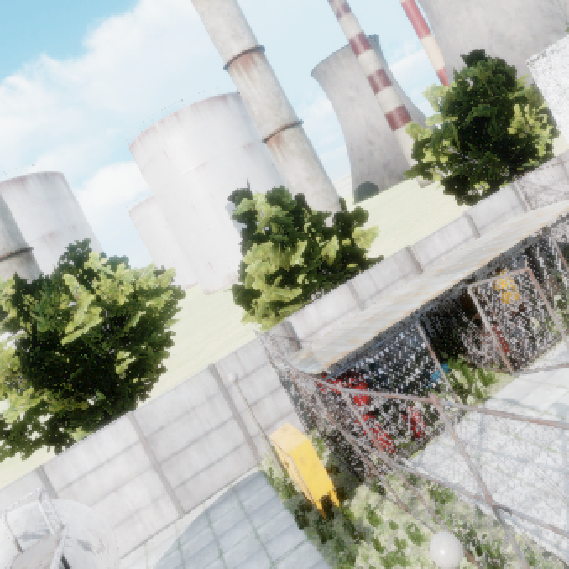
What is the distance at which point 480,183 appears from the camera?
26.1m

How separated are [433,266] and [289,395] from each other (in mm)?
6834

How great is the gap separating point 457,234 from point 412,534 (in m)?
12.6

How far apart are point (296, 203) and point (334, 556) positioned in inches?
540

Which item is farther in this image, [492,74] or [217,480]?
[492,74]

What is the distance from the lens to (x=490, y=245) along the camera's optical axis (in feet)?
55.7

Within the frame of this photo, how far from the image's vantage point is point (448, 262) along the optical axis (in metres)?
18.3

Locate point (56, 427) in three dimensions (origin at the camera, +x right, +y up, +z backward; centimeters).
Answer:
(-826, -498, -2076)

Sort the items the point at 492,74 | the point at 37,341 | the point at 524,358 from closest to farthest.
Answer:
1. the point at 524,358
2. the point at 37,341
3. the point at 492,74

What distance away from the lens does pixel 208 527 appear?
17.0m

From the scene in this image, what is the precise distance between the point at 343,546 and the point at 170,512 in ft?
27.4

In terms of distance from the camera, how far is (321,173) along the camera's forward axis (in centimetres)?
6766

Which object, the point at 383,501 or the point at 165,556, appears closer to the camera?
the point at 383,501

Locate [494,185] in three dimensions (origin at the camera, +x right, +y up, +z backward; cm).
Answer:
(1008, 484, -2505)

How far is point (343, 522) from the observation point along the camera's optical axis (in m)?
13.2

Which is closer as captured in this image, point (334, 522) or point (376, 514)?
point (376, 514)

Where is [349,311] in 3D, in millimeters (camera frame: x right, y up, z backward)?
(2449, -873, -20274)

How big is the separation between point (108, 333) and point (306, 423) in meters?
7.82

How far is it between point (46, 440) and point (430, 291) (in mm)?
15013

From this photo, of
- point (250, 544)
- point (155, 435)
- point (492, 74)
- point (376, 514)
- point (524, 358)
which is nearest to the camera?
point (376, 514)

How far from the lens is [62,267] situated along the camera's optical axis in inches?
797

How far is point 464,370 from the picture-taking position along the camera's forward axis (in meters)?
17.2

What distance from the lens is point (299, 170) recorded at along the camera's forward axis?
67.0m
